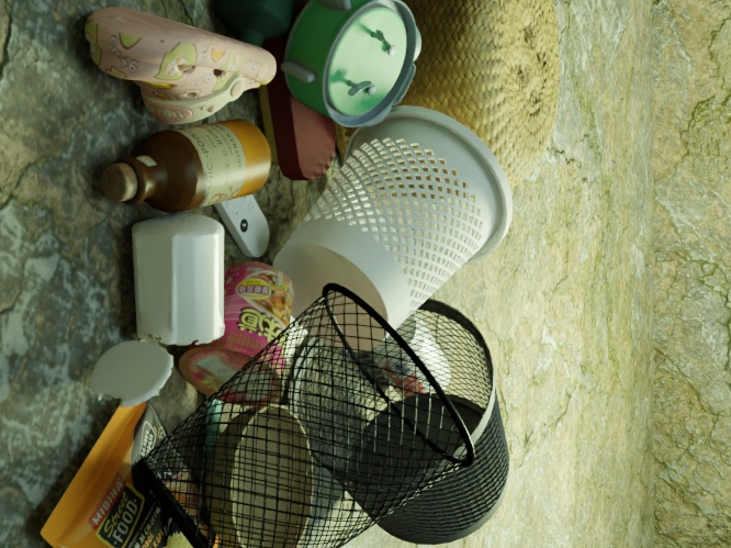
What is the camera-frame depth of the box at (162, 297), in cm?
81.6
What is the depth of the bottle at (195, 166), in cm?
83.3
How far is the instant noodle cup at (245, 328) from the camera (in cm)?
92.7
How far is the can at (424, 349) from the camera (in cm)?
126.9
